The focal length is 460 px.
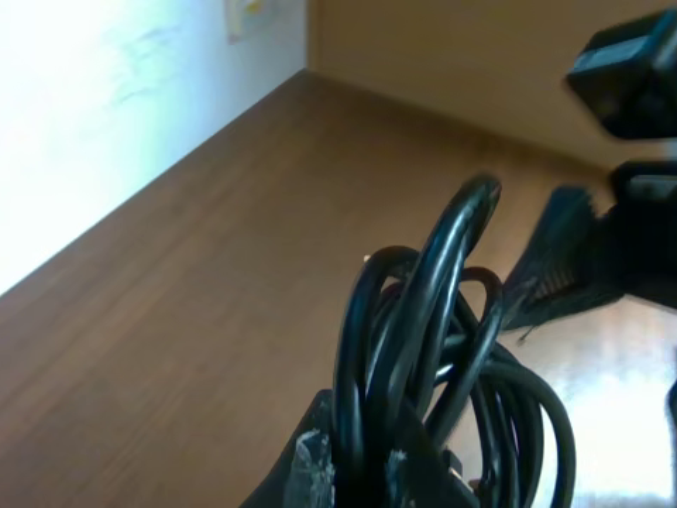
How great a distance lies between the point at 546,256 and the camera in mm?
207

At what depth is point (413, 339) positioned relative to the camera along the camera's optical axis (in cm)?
9.5

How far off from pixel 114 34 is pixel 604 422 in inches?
27.40

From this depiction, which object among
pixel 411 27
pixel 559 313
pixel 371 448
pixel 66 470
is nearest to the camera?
pixel 371 448

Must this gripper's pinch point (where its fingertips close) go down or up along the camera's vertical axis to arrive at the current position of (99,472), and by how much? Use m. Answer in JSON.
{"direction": "down", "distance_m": 0.157}

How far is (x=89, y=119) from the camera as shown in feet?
1.812

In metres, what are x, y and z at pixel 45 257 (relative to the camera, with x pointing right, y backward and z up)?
(-0.348, -0.569, -0.004)

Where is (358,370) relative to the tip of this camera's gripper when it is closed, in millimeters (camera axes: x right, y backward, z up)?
(-2, 5, 11)

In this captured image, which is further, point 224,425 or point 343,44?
point 343,44

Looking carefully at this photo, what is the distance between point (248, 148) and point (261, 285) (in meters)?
0.290

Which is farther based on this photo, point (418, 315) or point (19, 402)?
point (19, 402)

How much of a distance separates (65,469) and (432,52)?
2.627 feet

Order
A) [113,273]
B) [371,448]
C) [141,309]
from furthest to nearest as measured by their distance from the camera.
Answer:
[113,273]
[141,309]
[371,448]

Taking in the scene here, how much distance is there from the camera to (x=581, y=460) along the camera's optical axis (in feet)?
1.443

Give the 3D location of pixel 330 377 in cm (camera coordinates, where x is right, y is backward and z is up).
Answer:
(-0.7, -48.7, -13.1)

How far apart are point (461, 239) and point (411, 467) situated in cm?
5.2

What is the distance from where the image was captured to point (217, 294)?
1.819 feet

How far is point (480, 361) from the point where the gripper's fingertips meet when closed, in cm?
4.1

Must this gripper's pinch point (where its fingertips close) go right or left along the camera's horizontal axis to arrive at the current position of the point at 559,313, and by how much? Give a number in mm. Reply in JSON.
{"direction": "right", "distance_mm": 102}

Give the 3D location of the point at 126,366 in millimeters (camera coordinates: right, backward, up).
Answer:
(-216, -484, -115)

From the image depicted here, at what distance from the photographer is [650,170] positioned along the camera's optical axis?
0.659ft

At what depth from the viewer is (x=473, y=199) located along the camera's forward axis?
104mm

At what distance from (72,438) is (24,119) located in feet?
1.044

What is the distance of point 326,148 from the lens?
30.57 inches

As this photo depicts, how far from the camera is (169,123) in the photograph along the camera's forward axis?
672 mm

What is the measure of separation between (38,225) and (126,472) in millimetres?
302

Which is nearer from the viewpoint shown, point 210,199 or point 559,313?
point 559,313
